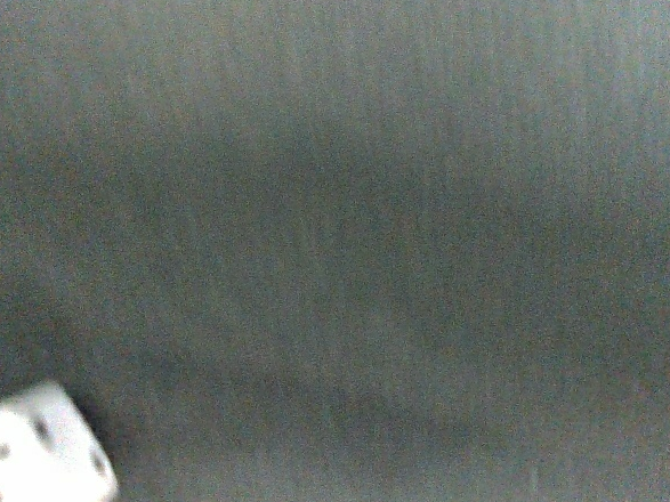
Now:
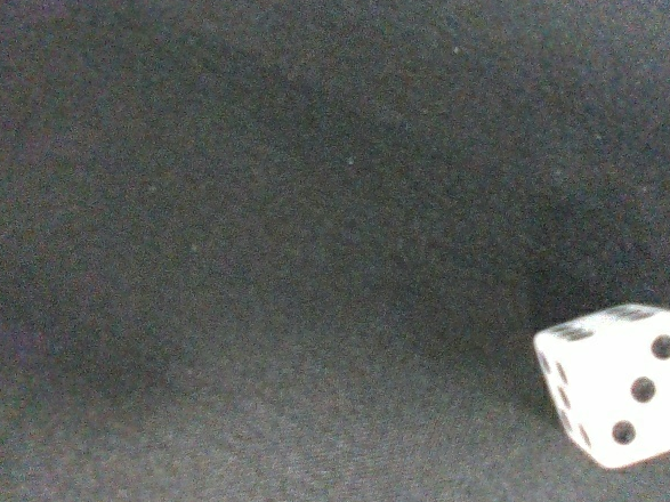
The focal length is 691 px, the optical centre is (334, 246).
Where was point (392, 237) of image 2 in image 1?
out of view
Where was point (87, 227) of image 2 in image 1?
out of view
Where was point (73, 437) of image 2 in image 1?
out of view
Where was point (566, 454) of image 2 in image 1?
out of view
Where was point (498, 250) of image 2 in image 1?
out of view
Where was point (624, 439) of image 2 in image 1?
out of view
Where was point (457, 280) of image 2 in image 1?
out of view
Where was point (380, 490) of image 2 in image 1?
out of view
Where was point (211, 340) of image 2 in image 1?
out of view
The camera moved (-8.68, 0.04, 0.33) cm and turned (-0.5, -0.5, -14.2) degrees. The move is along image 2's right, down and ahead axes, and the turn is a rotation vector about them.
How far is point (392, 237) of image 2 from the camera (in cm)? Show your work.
In image 1: out of view, so can't triangulate
Depth by eye ≈ 10.3 cm
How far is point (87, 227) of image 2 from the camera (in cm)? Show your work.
In image 1: out of view, so can't triangulate
Depth by eye ≈ 10.4 cm
